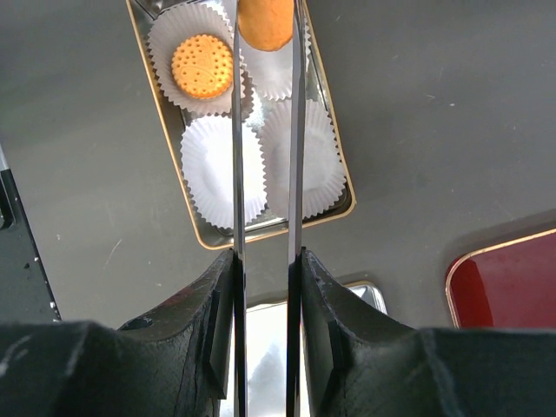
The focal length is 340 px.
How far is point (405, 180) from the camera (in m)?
0.275
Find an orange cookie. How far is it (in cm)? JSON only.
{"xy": [201, 61], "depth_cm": 25.9}
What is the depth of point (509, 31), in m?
0.255
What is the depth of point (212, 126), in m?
0.255
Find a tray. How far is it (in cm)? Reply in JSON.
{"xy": [267, 225], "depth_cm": 26.7}
